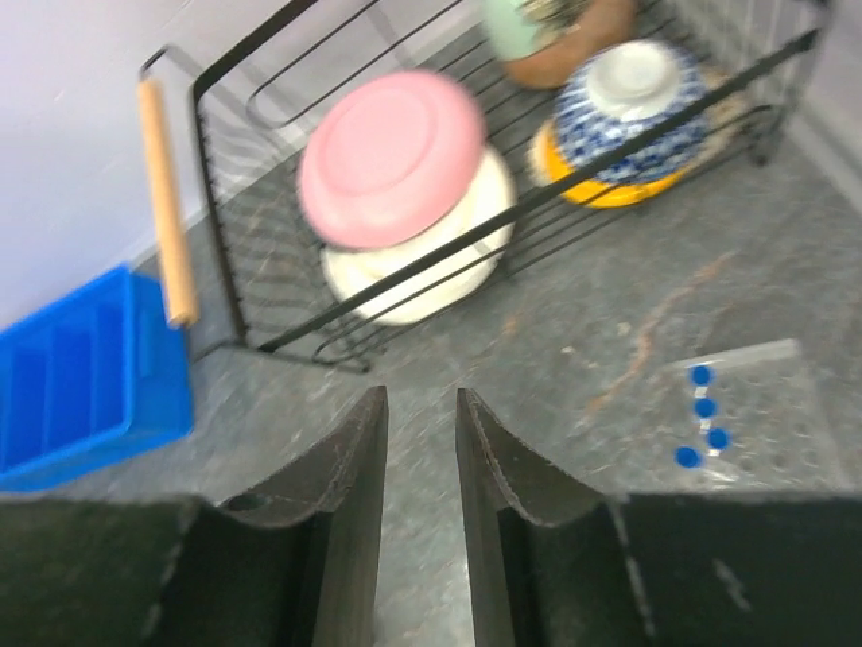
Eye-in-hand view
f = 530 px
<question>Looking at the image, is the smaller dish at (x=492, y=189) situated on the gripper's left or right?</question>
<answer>Right, that's it.</answer>
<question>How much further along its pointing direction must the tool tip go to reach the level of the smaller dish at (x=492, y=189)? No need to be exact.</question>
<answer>Looks like 0.31 m.</answer>
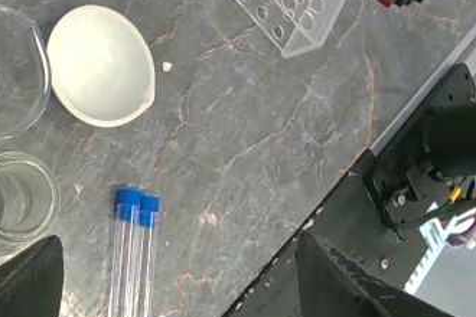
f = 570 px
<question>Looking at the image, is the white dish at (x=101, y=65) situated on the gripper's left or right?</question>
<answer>Left, that's it.</answer>
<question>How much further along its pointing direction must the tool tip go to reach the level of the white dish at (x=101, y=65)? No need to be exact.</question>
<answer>Looks like 0.17 m.</answer>
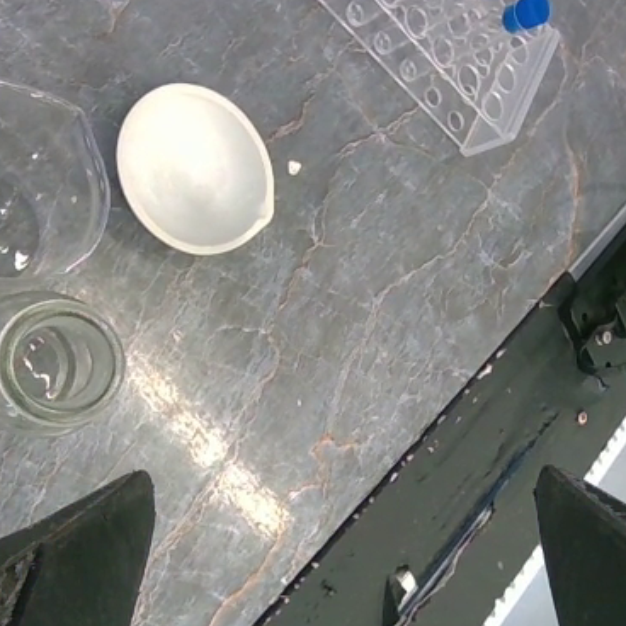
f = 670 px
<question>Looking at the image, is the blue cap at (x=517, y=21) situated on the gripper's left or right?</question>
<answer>Right, that's it.</answer>
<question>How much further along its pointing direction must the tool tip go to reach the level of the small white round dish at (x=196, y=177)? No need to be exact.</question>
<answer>Looks like 0.16 m.</answer>
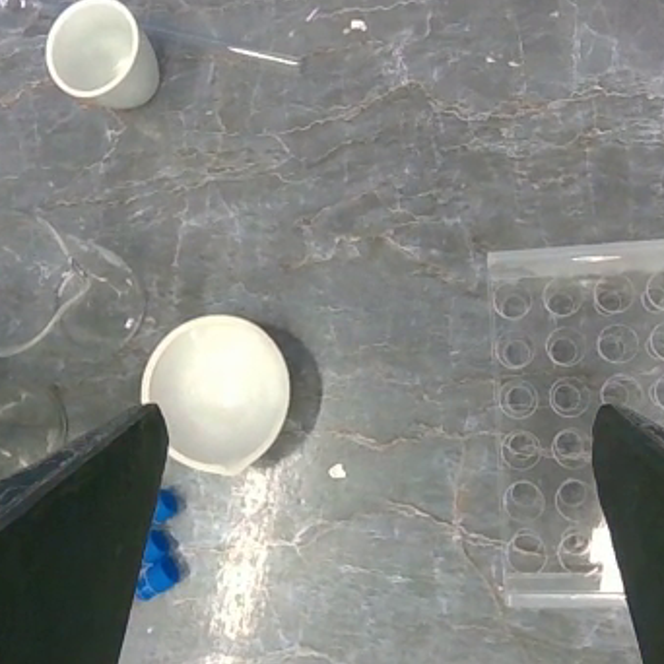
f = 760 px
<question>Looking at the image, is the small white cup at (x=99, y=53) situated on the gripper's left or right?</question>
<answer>Left, that's it.</answer>
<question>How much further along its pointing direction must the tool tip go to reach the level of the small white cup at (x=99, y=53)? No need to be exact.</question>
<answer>Looks like 0.24 m.</answer>
